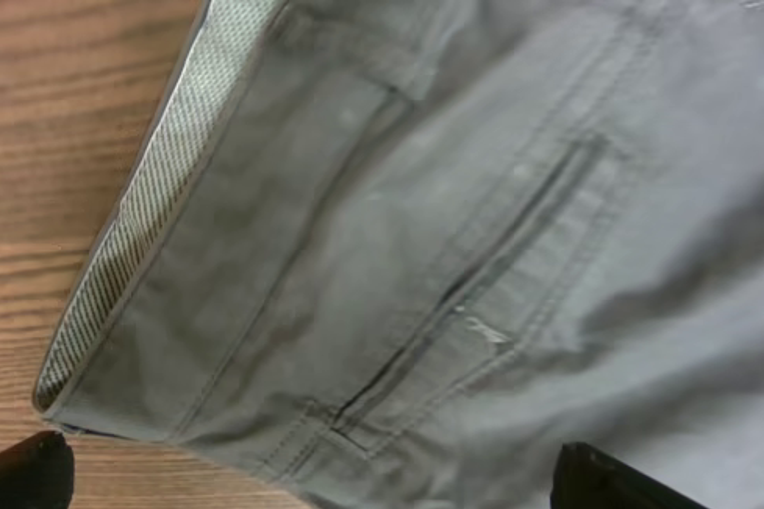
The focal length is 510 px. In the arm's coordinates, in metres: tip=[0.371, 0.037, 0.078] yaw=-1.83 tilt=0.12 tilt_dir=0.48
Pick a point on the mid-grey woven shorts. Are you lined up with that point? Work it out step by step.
Mid-grey woven shorts: pixel (450, 263)
Spot straight below the gripper: (332, 296)
Gap right in the picture ≈ 0.038 m
Gap up in the picture ≈ 0.011 m
Picture right, in the arm's axes = (cos(yaw), sin(yaw)) = (cos(-1.83), sin(-1.83)) = (-0.256, -0.967)
Picture up, in the arm's axes = (-sin(yaw), cos(yaw)) = (0.967, -0.256)
Move = gap right * picture right + gap up * picture up = 0.038 * (-0.256, -0.967) + 0.011 * (0.967, -0.256) = (0.001, -0.040) m
Target = tip + move = (0.371, 0.037) + (0.001, -0.040) = (0.372, -0.003) m
Distance to move = sqrt(0.001^2 + (-0.040)^2) = 0.040 m
Lined up (within 0.02 m)? 0.040 >= 0.02, so no
